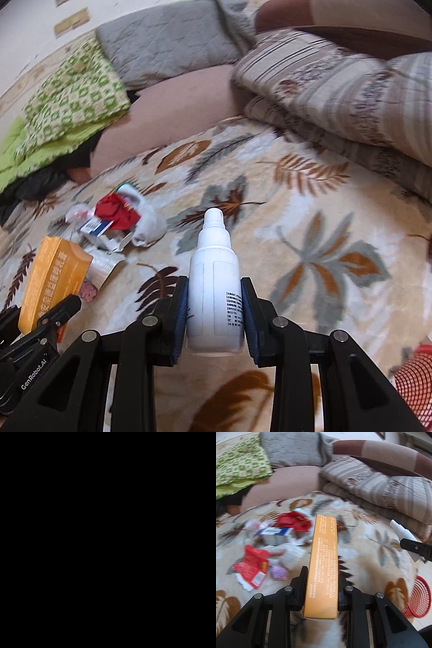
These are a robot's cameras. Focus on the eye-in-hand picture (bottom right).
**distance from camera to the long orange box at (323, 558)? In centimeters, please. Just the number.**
8.1

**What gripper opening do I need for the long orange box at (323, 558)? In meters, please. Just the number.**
0.023

